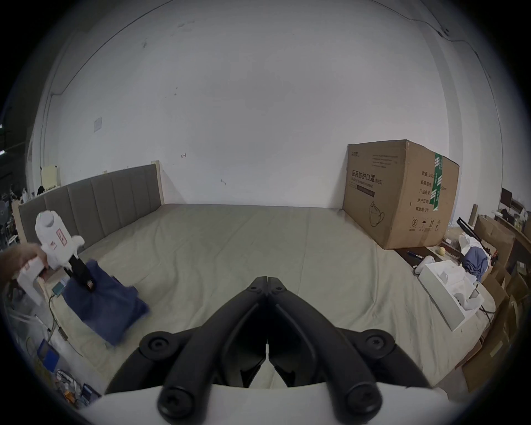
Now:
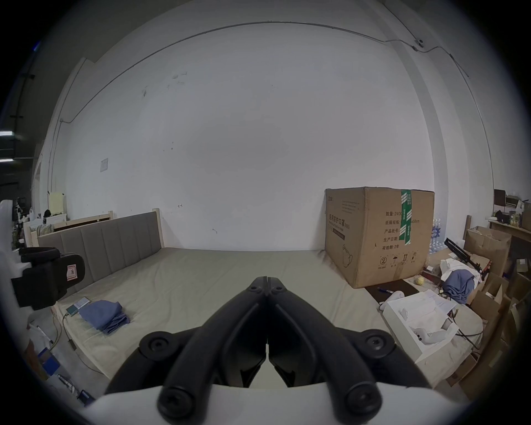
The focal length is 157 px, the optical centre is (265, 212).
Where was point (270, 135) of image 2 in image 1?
[291, 81]
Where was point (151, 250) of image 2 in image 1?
[149, 208]
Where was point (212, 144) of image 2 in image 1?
[223, 87]
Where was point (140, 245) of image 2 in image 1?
[138, 201]
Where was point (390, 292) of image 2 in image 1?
[419, 257]
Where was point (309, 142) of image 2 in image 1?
[334, 94]
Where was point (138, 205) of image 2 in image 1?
[135, 160]
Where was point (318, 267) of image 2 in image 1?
[342, 224]
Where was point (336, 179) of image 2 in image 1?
[360, 136]
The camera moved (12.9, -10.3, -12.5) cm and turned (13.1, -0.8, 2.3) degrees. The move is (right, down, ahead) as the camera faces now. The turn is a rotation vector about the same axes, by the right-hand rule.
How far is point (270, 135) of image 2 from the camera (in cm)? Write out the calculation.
Same point in image 1: (291, 81)
Lens distortion: too large to triangulate
Depth by eye ≈ 119.2 cm
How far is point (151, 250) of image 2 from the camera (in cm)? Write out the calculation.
Same point in image 1: (149, 208)
Lens distortion: too large to triangulate
Depth by eye ≈ 114.7 cm
